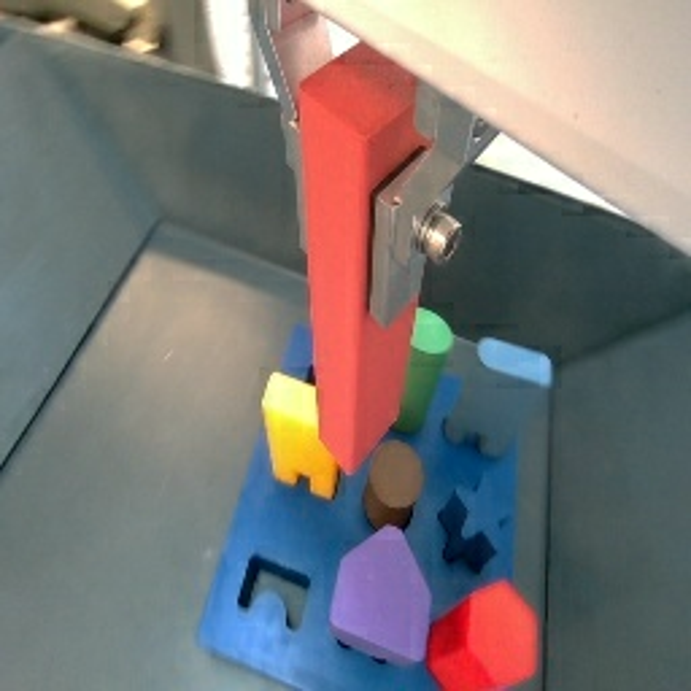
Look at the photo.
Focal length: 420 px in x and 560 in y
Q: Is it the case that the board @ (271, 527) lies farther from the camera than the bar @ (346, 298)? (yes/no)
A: yes
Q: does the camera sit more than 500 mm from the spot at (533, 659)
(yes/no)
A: no
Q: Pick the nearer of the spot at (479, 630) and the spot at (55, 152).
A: the spot at (479, 630)
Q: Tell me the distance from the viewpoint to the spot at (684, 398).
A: ~359 mm
